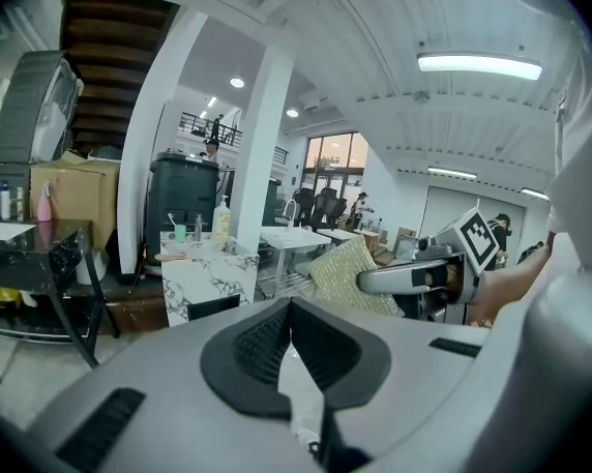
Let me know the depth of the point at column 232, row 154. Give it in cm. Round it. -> 547 cm or so.
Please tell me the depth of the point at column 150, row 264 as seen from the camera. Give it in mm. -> Looks like 1006 mm.
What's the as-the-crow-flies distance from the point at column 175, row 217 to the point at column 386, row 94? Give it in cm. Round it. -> Just about 304 cm.
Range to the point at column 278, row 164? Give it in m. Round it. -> I'd say 6.25 m.
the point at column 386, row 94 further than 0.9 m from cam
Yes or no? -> Yes.
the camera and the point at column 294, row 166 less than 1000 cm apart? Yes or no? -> Yes.
